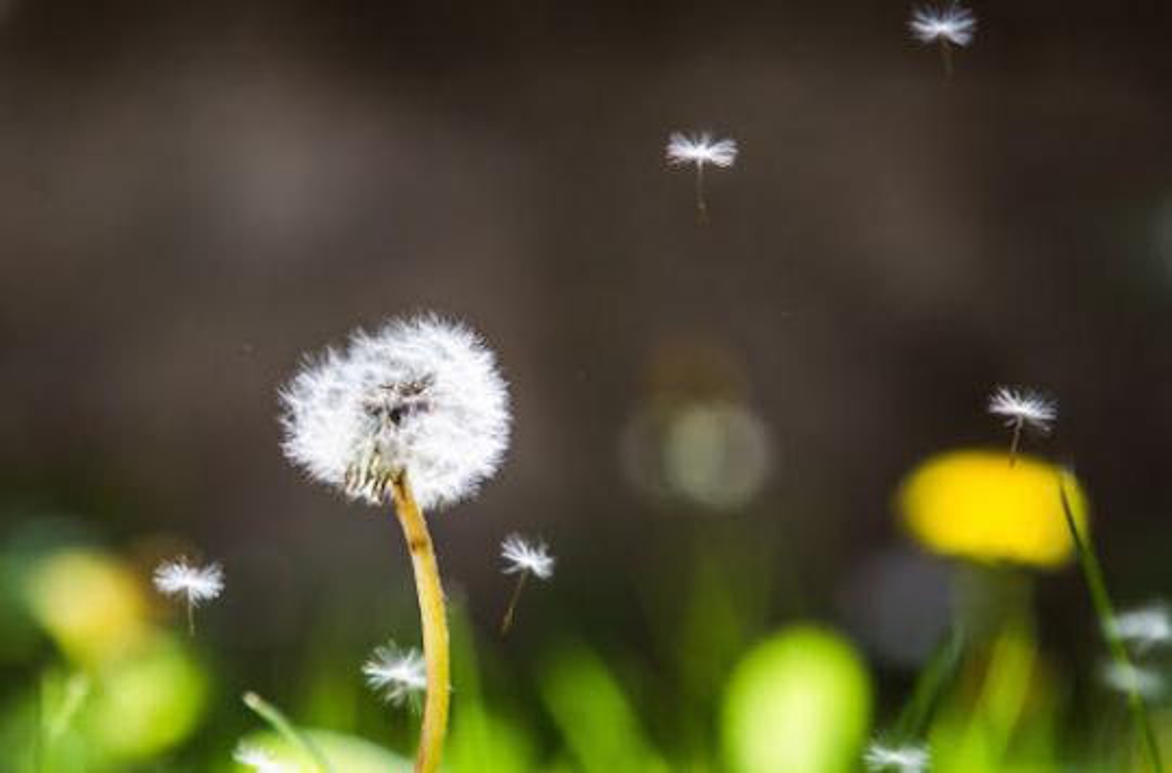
Prompt: the camera and the spot at pixel x=183, y=272 more than 930 millimetres apart?
Response: Nope.

Prompt: Given the spot at pixel x=1101, y=420 and the spot at pixel x=448, y=467, return the one farther from the camera.
Response: The spot at pixel x=1101, y=420.

Prompt: Any idea how far the spot at pixel x=183, y=272 is from the blurred yellow flower near x=990, y=509, in mm?
Response: 209 millimetres.

Prompt: How far is the spot at pixel x=886, y=598 away from the spot at pixel x=1101, y=420, in mm?
Response: 78 millimetres.

Prompt: Would the blurred yellow flower near x=990, y=509 be more than 800 millimetres from the camera in this shot?
Response: Nope.

Prompt: Tell me how far into the scene the spot at pixel x=886, y=598 sits, measured from the camera. (in mm)
Response: 595 millimetres.

